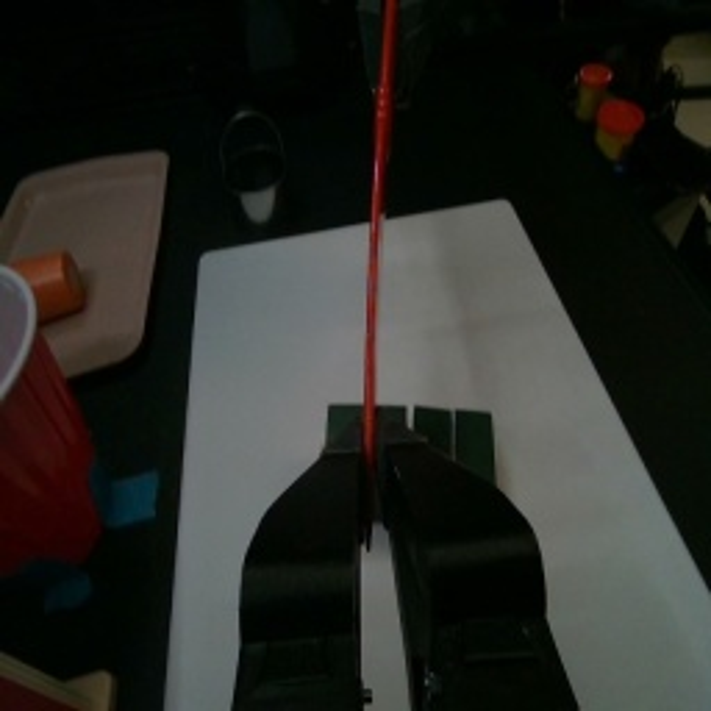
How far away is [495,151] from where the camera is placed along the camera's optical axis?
16.12 inches

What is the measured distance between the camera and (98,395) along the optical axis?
288 millimetres

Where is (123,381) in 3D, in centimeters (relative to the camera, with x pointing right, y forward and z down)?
(-15.7, 29.3, 1.1)

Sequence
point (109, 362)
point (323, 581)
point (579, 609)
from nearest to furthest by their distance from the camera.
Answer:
point (323, 581) → point (579, 609) → point (109, 362)

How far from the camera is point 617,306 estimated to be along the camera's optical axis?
31.1 cm

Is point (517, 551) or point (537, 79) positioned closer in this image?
point (517, 551)

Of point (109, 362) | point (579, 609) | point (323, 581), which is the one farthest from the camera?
point (109, 362)

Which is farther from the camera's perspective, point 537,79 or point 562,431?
point 537,79

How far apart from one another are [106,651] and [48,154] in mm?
387

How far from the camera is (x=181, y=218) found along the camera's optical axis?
0.38m

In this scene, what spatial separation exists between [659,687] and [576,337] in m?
0.16

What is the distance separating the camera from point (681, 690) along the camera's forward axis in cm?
19.9

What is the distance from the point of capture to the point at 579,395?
10.88 inches

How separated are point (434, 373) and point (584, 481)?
100mm

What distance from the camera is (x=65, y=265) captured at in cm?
30.4

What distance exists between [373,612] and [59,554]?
0.15 metres

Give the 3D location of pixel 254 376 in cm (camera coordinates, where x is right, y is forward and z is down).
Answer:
(-6.8, 29.2, 0.8)

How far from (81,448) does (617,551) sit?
27.3 centimetres

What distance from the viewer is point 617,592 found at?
0.720ft

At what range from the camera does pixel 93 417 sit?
0.28 meters

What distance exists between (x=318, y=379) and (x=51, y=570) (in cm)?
16.2

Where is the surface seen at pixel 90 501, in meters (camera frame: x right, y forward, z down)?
(-0.133, 0.217, 0.053)

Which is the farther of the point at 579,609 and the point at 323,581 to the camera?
the point at 579,609
